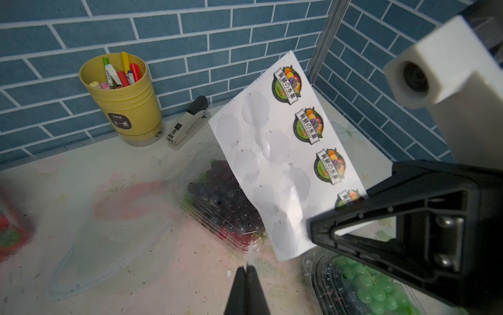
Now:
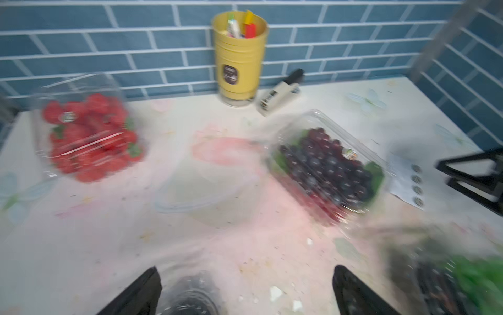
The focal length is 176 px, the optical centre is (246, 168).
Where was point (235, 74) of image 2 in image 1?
[126, 120]
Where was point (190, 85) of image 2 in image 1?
[86, 131]
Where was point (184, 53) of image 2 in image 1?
[62, 103]
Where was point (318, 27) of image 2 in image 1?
[209, 53]
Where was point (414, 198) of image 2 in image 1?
hidden
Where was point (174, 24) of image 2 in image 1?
[35, 77]
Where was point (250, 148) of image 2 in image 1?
[162, 190]
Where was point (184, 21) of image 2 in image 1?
[48, 73]
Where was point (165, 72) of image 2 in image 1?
[46, 126]
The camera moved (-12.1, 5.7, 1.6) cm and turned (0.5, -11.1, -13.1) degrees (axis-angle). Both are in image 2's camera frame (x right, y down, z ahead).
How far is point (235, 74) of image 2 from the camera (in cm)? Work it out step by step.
Same point in image 1: (126, 120)
Lens distortion: small, but non-square pixels can throw off triangulation
Depth by eye: about 38.5 cm
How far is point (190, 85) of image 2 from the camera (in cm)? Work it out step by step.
Same point in image 1: (86, 131)
Lens distortion: small, but non-square pixels can throw off triangulation
Depth by eye: about 47.8 cm
